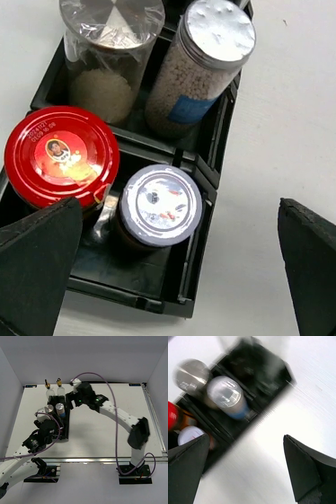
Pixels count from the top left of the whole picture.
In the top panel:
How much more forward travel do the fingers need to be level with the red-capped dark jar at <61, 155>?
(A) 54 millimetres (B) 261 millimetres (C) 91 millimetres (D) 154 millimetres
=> A
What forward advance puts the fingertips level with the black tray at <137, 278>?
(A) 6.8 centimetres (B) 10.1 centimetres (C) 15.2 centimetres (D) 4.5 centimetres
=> D
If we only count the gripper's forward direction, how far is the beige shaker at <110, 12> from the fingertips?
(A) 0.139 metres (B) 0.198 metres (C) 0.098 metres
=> A
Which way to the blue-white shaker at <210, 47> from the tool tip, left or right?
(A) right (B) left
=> A
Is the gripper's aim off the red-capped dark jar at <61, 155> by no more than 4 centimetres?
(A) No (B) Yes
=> A
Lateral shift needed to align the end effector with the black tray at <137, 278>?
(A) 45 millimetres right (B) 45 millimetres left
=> B
